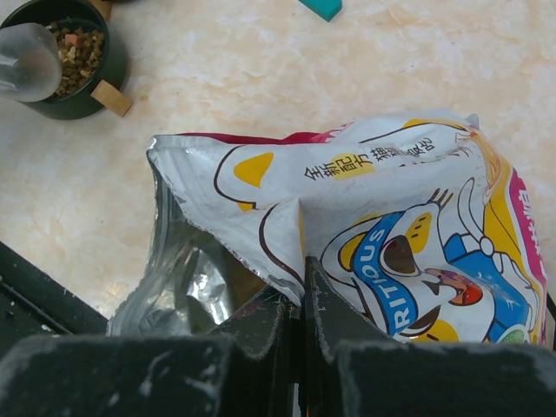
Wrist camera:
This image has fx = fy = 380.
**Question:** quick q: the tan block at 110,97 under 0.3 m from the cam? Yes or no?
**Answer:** no

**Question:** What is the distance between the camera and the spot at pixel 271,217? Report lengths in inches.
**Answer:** 5.2 in

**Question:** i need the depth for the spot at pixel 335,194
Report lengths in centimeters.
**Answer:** 15.5 cm

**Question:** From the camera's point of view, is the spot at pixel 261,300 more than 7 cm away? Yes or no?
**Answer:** yes

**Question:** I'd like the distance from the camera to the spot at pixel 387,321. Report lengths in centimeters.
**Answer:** 15.6 cm

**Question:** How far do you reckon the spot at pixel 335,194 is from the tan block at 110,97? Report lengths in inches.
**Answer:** 13.7 in

